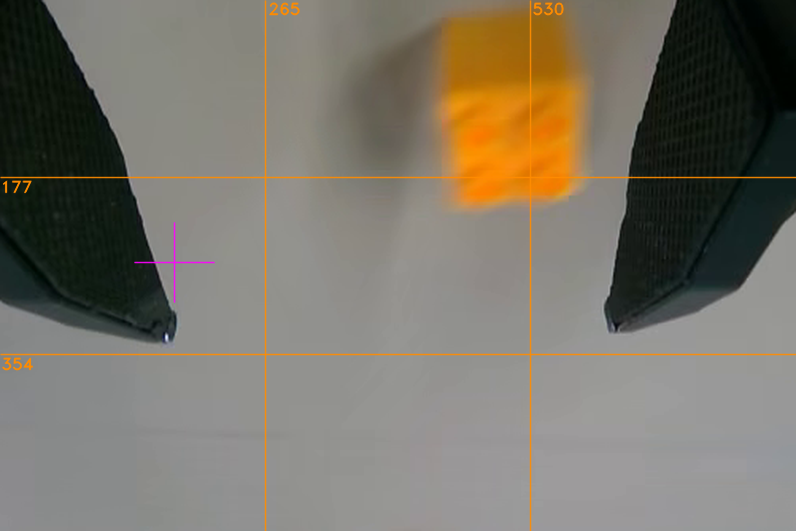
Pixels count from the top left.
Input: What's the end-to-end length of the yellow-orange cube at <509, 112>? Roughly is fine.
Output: 2 inches
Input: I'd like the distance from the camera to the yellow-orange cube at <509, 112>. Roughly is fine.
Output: 6 inches
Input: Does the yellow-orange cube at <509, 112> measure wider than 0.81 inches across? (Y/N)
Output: Y
